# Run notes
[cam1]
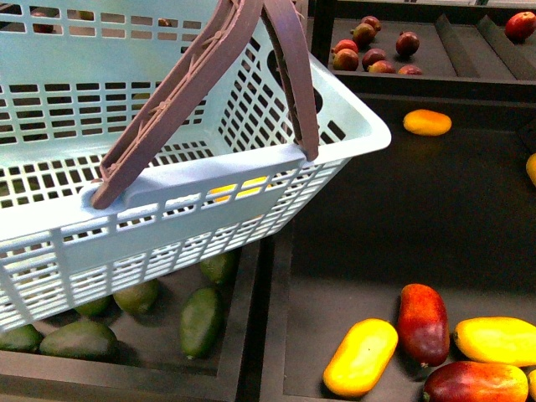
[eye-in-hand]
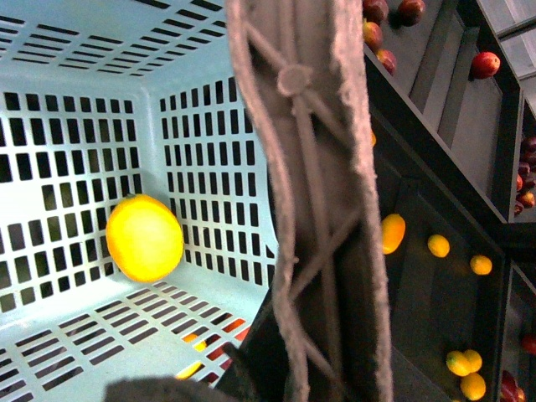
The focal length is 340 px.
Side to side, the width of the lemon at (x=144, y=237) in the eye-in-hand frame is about 6.5 cm.
